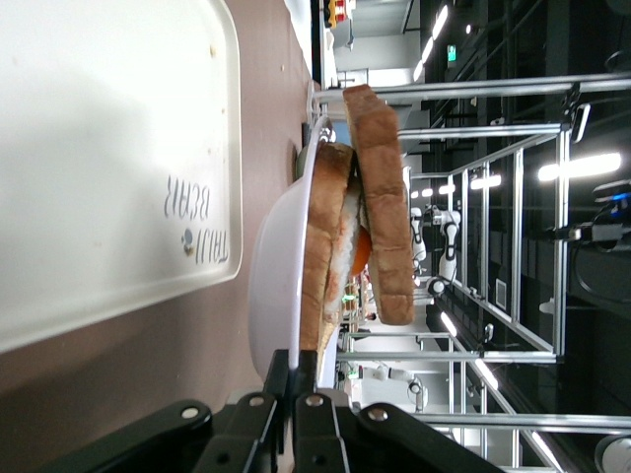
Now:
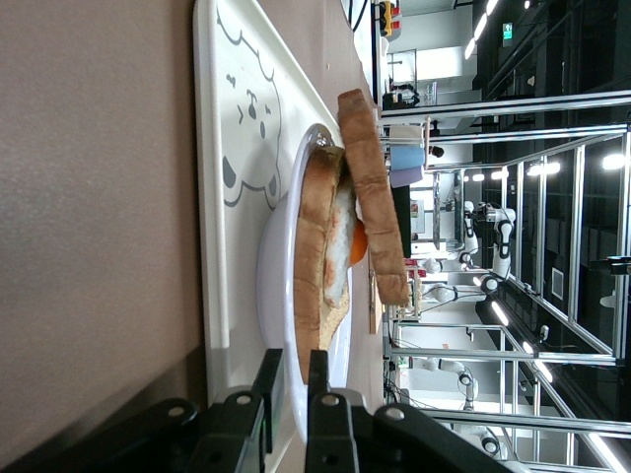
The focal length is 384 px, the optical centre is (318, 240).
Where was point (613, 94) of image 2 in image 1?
[548, 81]
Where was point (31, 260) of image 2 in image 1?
out of view
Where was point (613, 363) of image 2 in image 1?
[554, 360]
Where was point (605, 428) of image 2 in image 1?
[547, 422]
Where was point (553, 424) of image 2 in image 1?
[498, 421]
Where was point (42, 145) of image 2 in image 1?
out of view
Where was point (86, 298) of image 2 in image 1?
out of view
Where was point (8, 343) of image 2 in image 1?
out of view
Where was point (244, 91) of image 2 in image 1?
out of view
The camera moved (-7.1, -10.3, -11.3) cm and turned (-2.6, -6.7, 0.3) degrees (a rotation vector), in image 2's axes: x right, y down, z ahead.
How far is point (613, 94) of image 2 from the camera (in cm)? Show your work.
In image 1: (548, 81)
Lens distortion: small
Without the rotation = (548, 81) rotated by (2.6, 6.7, -0.3) degrees = (619, 44)
Shift in y = 44 - 94 = -50 px
Pixels from centre = 44 - 240 = -196 px
Depth = (focal length × move down - pixels from centre × move ahead) / shift = (384 × (-10.3) - (-196) × (-11.3)) / (-50) = (-3955.2 - 2214.8) / (-50) = -6170 / (-50) = 123.4 cm
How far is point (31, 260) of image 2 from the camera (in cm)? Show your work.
In image 1: out of view, so can't triangulate
Depth ≈ 9.3 cm
